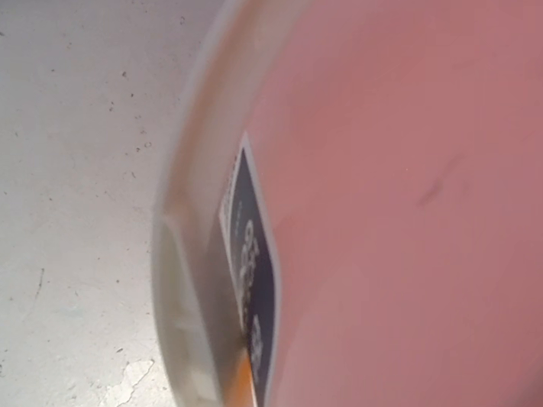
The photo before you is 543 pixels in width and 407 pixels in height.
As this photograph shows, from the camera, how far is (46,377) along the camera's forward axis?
0.839 feet

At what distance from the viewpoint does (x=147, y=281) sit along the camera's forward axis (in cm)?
26.5

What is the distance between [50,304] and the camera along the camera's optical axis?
0.252 meters

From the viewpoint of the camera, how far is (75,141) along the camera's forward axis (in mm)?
247

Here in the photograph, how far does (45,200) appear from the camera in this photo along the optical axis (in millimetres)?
246

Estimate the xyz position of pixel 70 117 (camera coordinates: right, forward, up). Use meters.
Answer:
(-0.090, 0.245, 0.036)

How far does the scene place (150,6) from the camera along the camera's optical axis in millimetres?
250

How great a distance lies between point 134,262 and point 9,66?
0.098 m

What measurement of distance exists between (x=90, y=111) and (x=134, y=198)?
42mm

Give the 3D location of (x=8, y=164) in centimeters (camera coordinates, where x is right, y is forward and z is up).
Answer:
(-11.5, 24.0, 1.6)

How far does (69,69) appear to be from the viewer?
0.243 meters

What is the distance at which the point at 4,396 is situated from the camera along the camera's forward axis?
0.824 ft

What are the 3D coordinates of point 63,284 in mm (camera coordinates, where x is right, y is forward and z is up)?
(-97, 253, -36)

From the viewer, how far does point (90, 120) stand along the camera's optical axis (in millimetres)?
248
